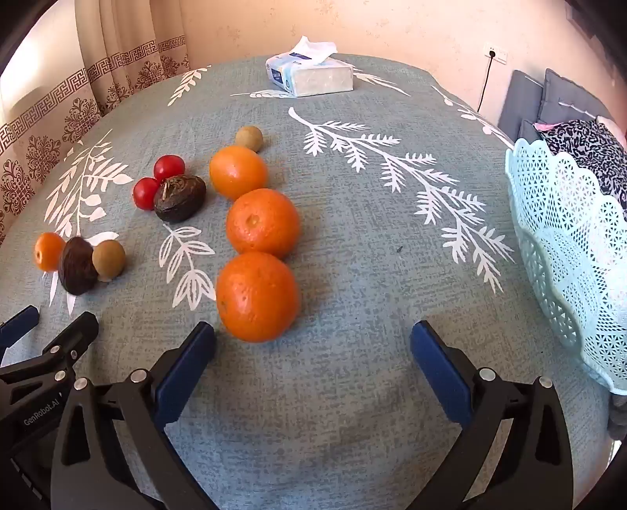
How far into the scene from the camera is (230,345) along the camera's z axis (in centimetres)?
10.6

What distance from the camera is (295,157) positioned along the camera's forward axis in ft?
0.613

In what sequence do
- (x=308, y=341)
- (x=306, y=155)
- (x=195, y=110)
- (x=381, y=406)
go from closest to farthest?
(x=381, y=406)
(x=308, y=341)
(x=306, y=155)
(x=195, y=110)

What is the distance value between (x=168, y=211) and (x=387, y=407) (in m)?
0.170

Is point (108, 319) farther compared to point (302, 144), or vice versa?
point (302, 144)

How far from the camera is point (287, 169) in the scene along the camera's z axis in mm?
178

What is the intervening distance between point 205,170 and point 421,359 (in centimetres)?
20.4

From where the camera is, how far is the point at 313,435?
0.080m

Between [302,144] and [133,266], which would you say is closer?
[133,266]

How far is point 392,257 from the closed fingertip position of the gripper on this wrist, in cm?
5.8

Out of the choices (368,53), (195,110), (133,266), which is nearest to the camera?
(133,266)

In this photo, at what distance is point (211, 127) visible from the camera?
22.9cm

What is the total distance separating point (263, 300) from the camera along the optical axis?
0.089 meters

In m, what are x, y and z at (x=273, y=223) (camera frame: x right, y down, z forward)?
(-0.018, -0.017, 0.117)

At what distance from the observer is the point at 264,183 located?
15.5 centimetres

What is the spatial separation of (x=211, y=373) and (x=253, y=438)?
0.037 meters

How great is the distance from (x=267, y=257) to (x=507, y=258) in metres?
0.161

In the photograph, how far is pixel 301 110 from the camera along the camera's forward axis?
0.239 metres

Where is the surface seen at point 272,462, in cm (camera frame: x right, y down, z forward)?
(-1.5, 8.4, 7.2)

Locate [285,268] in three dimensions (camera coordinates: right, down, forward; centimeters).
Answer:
(-1.0, 0.4, 9.8)

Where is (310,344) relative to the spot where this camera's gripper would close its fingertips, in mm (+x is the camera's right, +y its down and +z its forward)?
(-1, 4, -23)

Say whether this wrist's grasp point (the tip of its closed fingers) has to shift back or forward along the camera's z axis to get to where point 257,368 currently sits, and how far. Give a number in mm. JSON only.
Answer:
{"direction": "back", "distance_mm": 30}

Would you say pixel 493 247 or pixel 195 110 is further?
pixel 195 110

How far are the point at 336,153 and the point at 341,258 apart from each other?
105mm

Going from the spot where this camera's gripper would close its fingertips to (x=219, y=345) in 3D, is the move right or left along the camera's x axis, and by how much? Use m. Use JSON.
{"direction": "left", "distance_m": 0.045}

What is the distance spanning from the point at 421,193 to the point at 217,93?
349 millimetres

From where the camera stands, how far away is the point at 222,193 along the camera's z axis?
0.504ft
